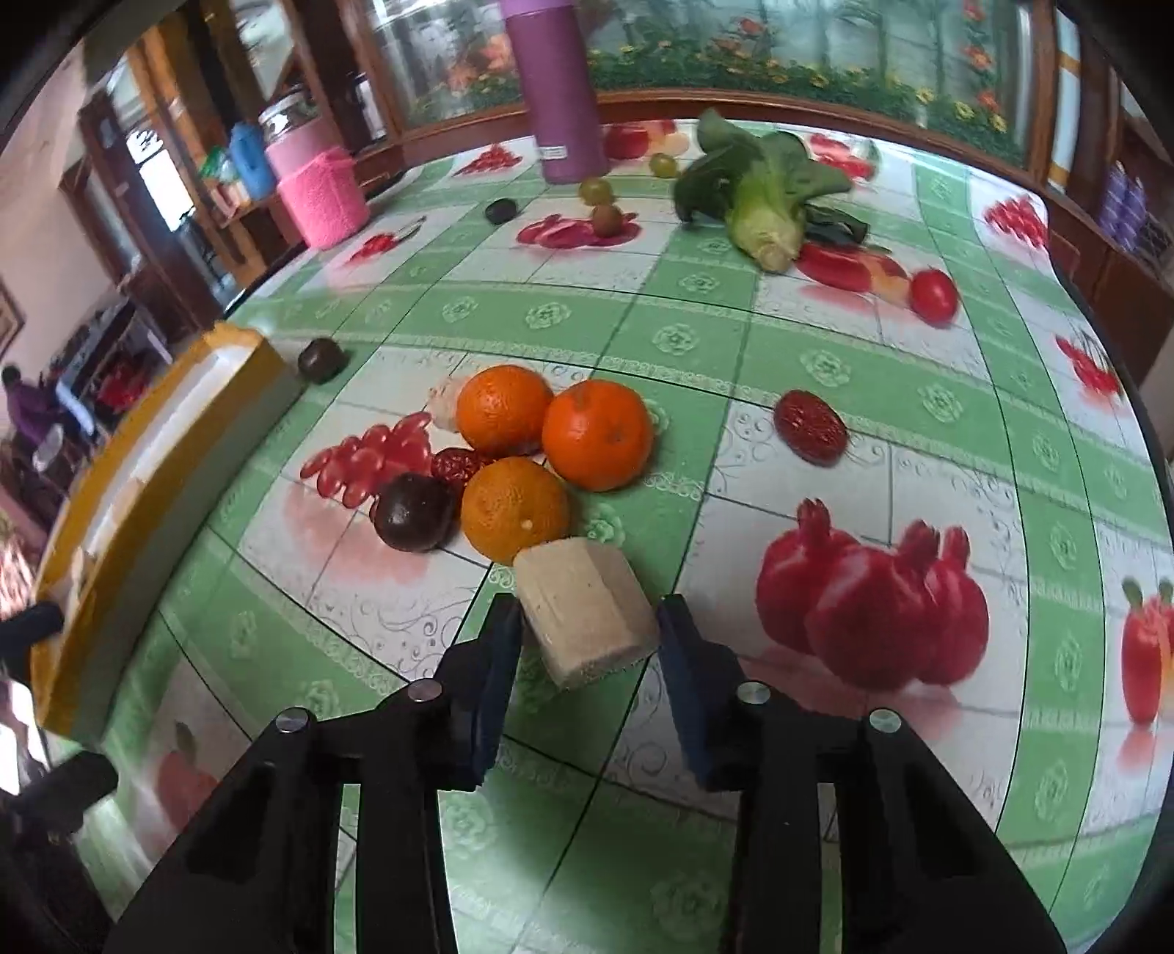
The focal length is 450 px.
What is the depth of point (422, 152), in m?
1.02
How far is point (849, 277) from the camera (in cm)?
20.5
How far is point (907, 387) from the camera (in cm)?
15.7
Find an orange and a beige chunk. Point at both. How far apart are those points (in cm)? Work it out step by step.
Orange: pixel (596, 432), depth ≈ 13.1 cm
Beige chunk: pixel (585, 604), depth ≈ 10.6 cm
Offset across the image ≈ 4.4 cm
Depth offset = 13.1 − 10.6 = 2.5 cm
Total distance = √(offset across the image² + depth offset²) = √(4.4² + 2.5²) = 5.1 cm
